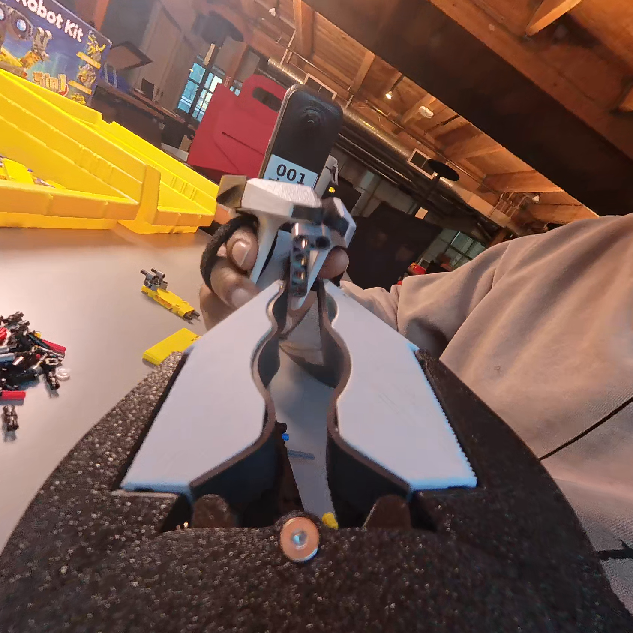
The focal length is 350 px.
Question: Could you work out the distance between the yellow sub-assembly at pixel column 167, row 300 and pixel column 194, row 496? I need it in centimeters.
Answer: 34.2

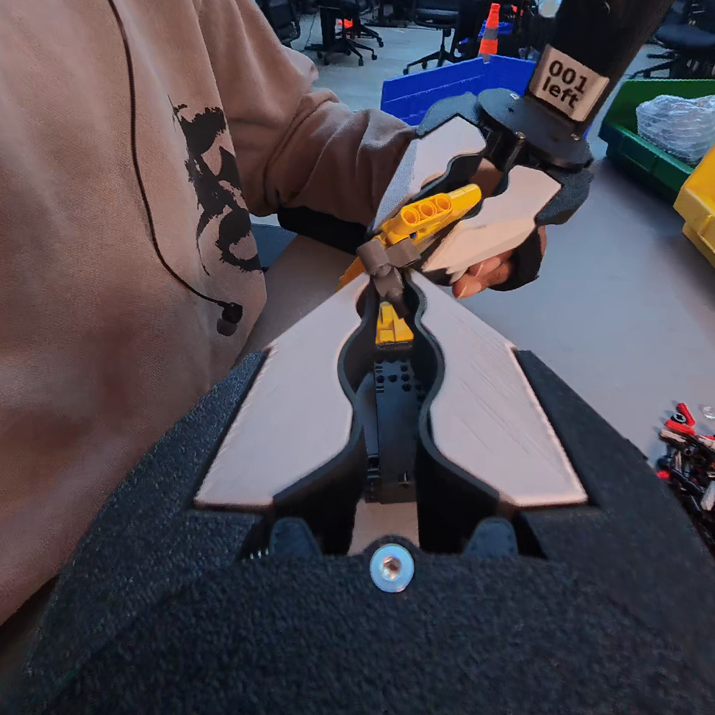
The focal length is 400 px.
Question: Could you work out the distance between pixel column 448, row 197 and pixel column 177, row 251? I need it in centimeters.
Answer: 16.7

